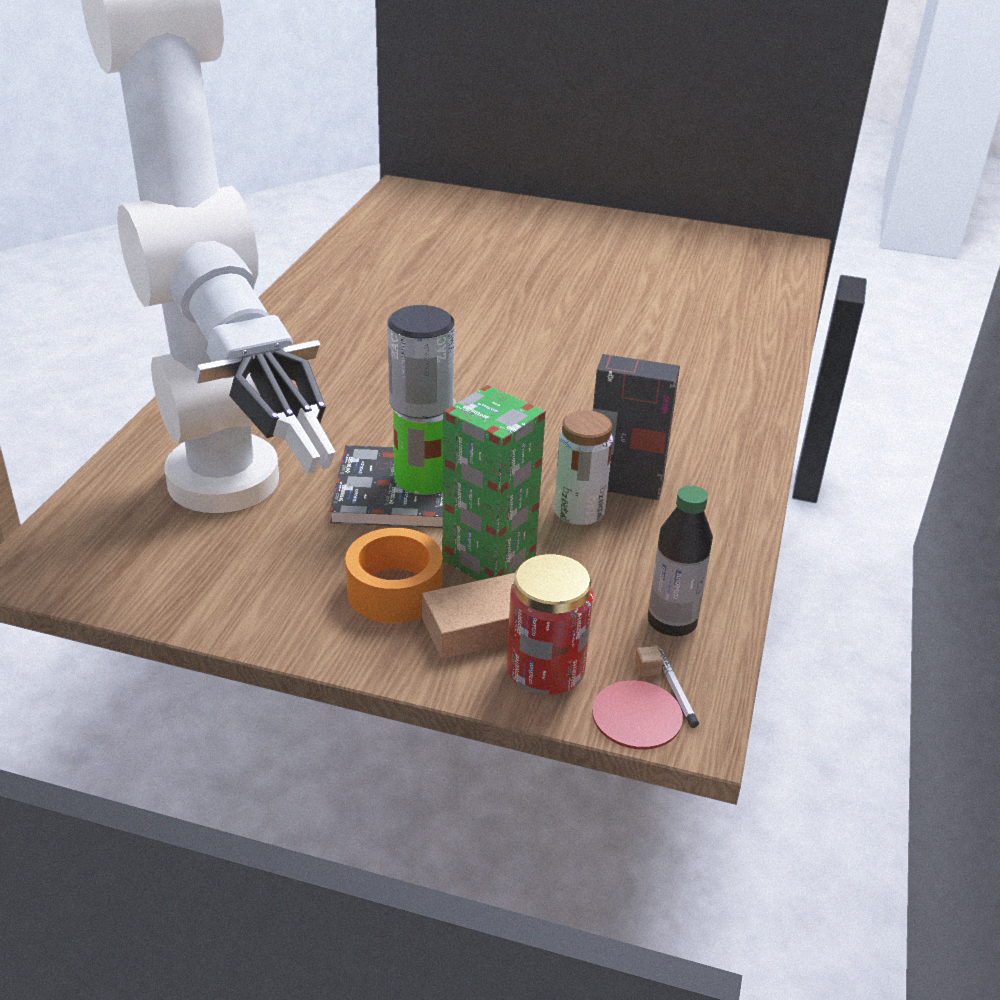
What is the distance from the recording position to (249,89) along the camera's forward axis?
3.643 m

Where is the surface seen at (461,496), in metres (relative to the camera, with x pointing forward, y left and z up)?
(1.260, 0.041, 0.004)

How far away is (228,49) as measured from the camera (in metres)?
3.538

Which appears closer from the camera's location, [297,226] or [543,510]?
[543,510]

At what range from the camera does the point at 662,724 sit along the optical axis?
1.140 meters

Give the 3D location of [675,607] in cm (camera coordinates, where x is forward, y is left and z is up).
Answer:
(122.4, -18.2, -11.1)

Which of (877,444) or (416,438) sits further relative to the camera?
(877,444)

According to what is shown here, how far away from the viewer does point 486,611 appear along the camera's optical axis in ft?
3.982

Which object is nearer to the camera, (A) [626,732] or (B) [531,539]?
(A) [626,732]

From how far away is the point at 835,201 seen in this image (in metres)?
2.062

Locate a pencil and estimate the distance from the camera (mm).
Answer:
(678, 691), 1169 mm

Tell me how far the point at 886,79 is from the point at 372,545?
4049 millimetres

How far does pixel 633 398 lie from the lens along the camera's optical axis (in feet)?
4.495

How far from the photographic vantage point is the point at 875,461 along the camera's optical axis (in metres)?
2.683

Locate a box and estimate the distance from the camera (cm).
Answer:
(491, 483), 121.9 cm

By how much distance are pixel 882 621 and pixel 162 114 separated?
164.1 cm

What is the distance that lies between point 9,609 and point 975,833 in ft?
3.722

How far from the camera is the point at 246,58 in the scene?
3587 millimetres

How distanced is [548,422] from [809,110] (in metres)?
0.825
